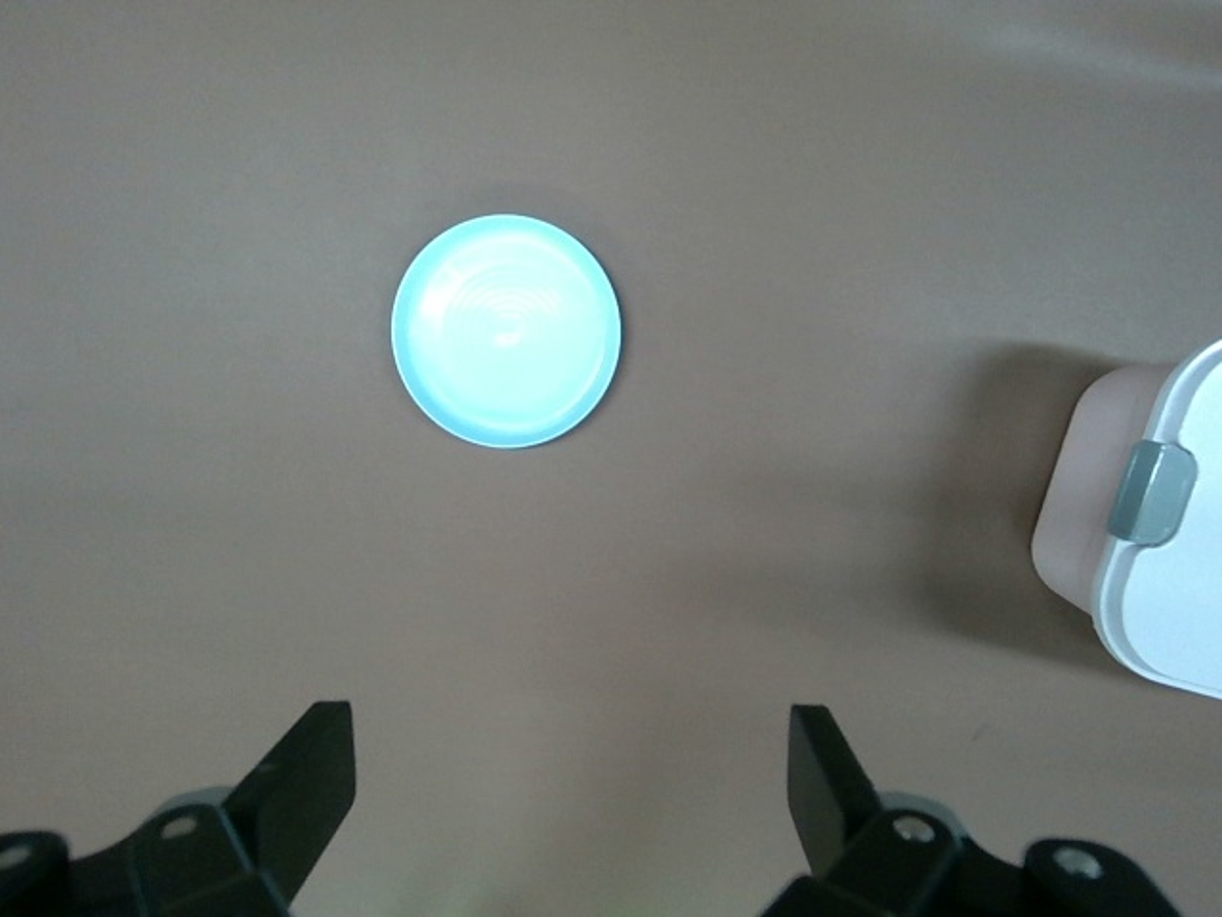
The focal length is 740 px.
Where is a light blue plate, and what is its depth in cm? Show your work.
Position in the image: (506, 314)
Edge pixels: (505, 216), (505, 447)
Span in the image = 447 - 216 = 231 px
Physical span ≈ 18.4 cm
Depth = focal length · physical span / span in the image = 740 · 18.4 / 231 = 58.9 cm
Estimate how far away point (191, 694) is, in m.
0.658
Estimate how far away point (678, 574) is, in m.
0.635
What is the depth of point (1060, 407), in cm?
61.0
